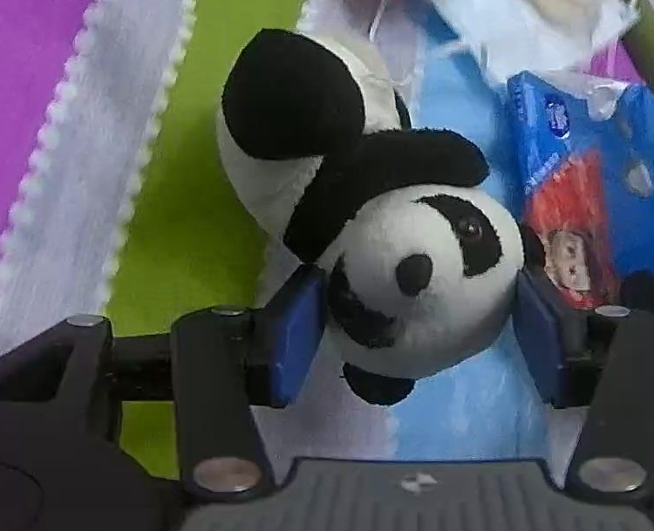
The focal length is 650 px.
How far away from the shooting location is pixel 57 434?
0.07 meters

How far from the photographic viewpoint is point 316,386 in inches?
8.42

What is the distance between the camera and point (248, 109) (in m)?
0.15

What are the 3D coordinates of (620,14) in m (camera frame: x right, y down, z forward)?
(0.190, -0.159, 0.370)

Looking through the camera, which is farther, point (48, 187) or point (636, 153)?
point (636, 153)

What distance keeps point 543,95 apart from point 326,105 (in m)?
0.17

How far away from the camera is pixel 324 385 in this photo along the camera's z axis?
215mm

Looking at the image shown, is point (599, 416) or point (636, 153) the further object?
point (636, 153)

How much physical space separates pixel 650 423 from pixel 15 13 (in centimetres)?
21.1

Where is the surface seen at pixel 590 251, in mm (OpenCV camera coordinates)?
(110, -3, 259)

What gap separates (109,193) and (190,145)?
3.3 centimetres

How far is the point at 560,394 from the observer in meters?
0.11

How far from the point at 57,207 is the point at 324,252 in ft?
0.29

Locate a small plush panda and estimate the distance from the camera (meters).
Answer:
(387, 210), 0.144 meters

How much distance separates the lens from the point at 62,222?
18.5 centimetres

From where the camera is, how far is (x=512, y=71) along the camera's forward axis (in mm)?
307

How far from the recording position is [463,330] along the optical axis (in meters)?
0.14

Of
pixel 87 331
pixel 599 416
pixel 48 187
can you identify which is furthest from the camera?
pixel 48 187
